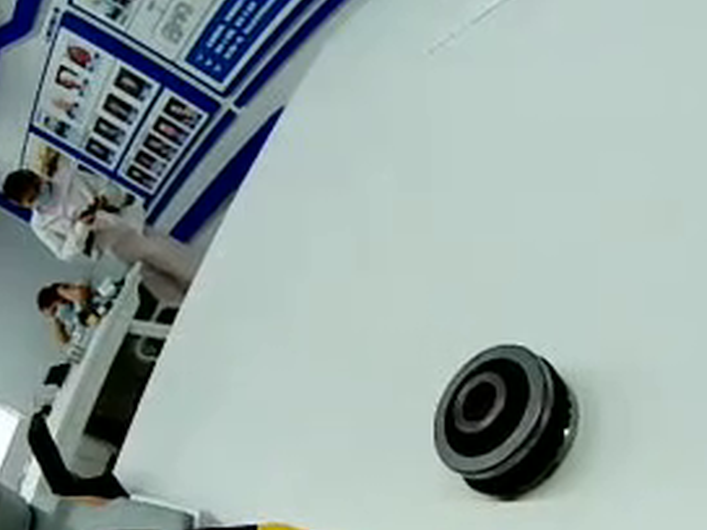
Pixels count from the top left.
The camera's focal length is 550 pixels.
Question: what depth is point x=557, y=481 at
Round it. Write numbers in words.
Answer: fourteen centimetres

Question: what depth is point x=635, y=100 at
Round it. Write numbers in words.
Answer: twenty-one centimetres

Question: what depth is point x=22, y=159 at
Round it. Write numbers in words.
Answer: three hundred forty-one centimetres

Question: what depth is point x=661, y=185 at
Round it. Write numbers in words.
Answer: seventeen centimetres

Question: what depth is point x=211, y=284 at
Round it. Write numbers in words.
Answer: sixty-three centimetres

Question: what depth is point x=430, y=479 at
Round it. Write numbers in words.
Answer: eighteen centimetres

